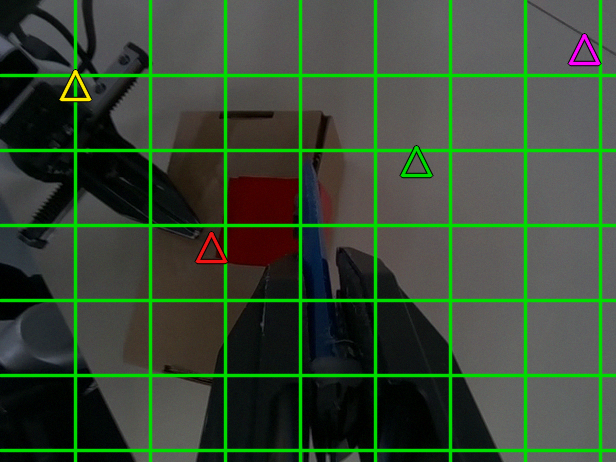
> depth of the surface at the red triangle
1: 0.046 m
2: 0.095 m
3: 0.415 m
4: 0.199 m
4
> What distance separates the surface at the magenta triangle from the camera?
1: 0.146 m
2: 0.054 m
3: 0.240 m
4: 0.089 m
3
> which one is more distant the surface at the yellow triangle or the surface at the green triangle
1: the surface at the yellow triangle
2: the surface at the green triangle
2
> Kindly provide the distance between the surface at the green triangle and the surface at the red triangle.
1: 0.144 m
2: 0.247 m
1
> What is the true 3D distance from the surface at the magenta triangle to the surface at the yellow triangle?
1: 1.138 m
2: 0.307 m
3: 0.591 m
2
